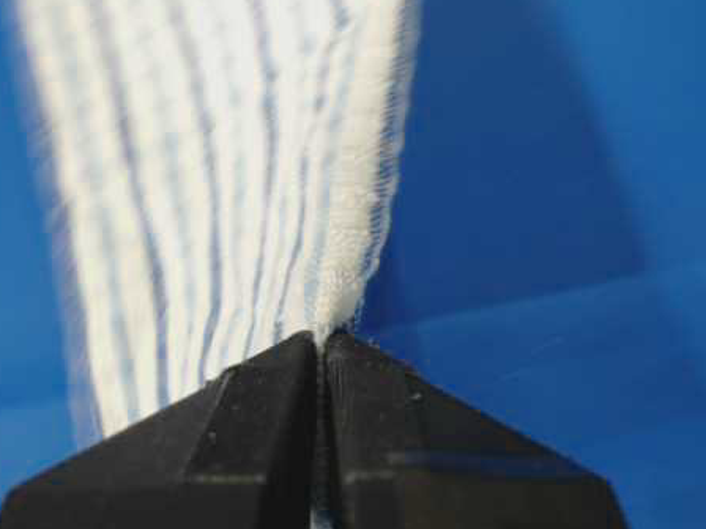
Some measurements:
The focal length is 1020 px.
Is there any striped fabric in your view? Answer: Yes, there is.
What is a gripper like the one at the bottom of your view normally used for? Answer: It is used for grasping and holding objects so they can be moved.
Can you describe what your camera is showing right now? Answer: A pale cloth with darker stripes is at the tips of two black gripper fingers, with a blue surface behind it.
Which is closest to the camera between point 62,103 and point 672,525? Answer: point 672,525
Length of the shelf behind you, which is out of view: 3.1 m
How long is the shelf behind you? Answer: 3.1 m
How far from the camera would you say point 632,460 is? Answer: about 263mm
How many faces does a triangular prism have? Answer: A triangular prism has five faces.
